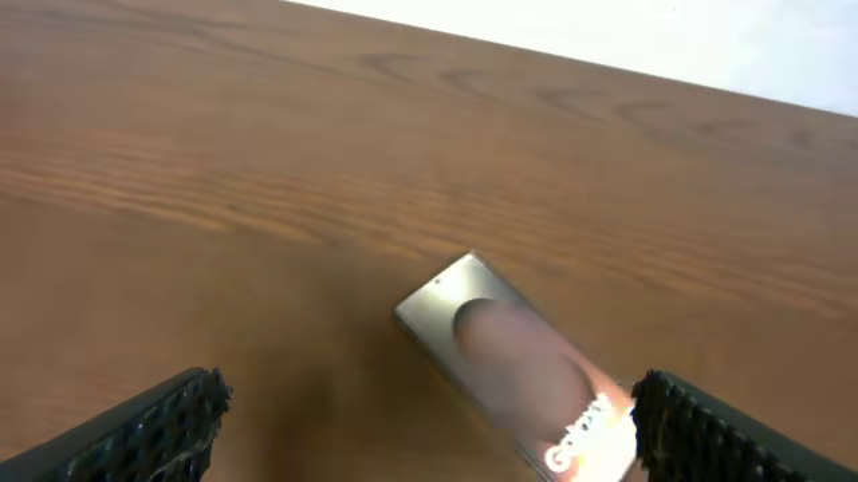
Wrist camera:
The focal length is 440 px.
How far is the phone seen at [516, 362] from the end effector fingertips? I need it in cm. Round it.
20
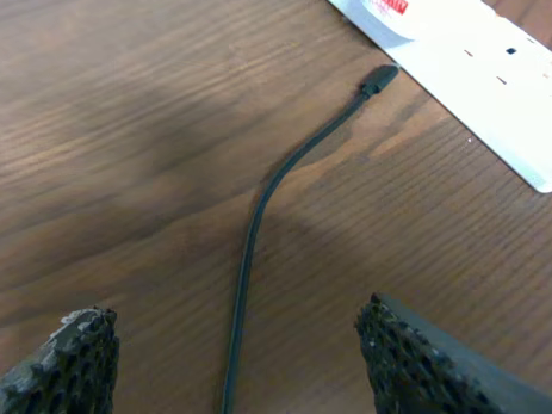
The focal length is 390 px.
How far is the charger from the end effector fingertips? I need it in cm. Round it.
10
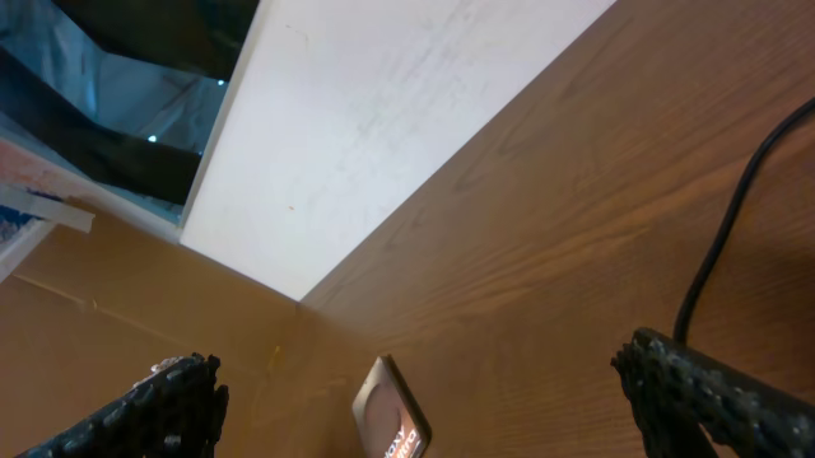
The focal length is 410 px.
How far is the charger seen at [730, 216] from the end effector fingertips? I need it in cm. Round it.
23
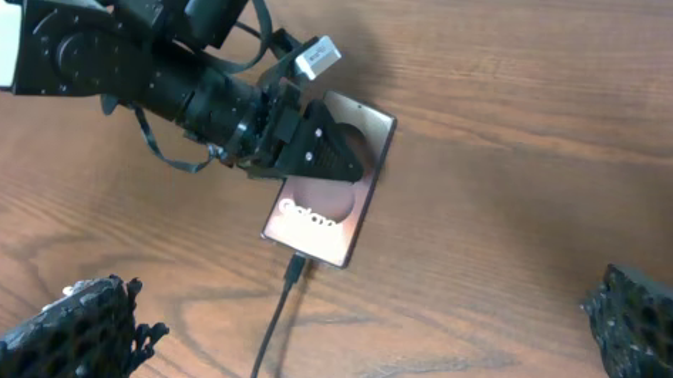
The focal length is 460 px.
How far is the phone seen at [330, 215] from the end effector fingertips? I need it in cm. Round it.
32
